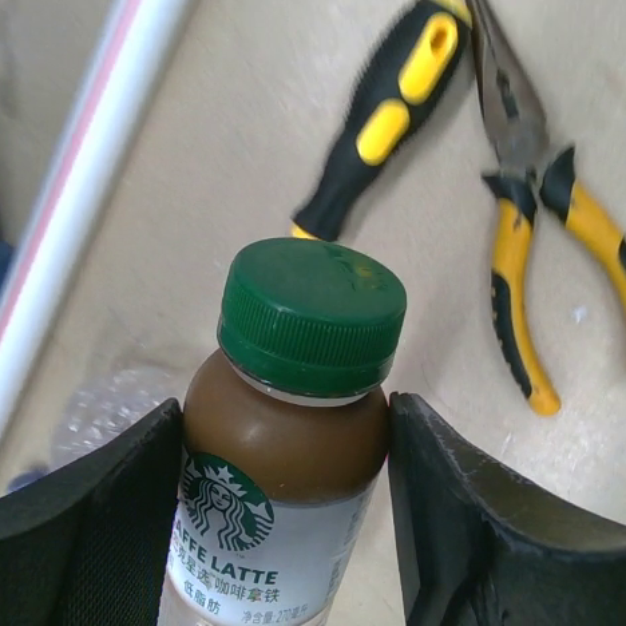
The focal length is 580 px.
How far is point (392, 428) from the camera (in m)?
0.133
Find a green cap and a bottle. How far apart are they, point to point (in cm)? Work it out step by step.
Green cap: at (312, 310), depth: about 10.7 cm
Bottle: at (284, 401), depth: about 11.6 cm
Gap in the image plane: about 1.9 cm
Depth gap = 11.6 - 10.7 = 0.9 cm
Straight-line distance = sqrt(gap in the image plane^2 + depth gap^2) = sqrt(1.9^2 + 0.9^2) = 2.1 cm
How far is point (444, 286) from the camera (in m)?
0.239
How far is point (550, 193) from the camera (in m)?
0.211
